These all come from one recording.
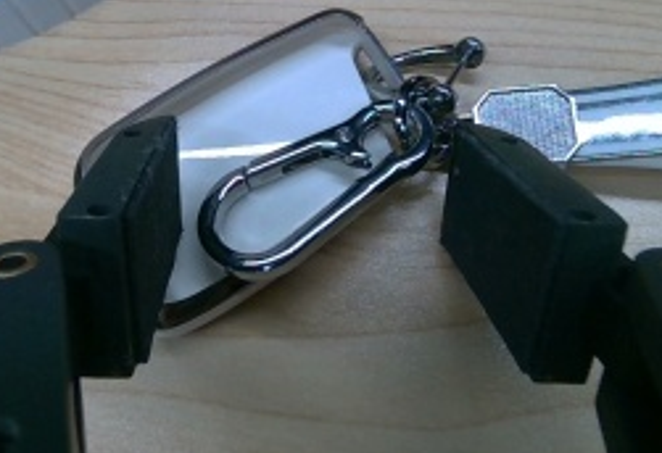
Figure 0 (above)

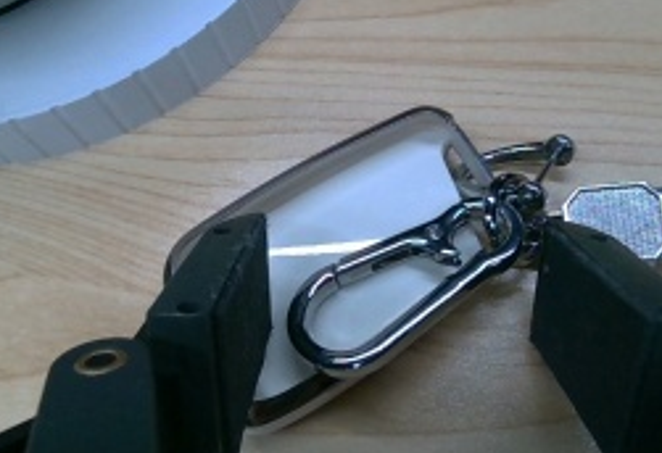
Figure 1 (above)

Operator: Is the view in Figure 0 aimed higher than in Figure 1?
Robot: No
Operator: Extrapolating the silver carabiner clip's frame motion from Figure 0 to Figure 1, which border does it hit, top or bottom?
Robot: Bottom
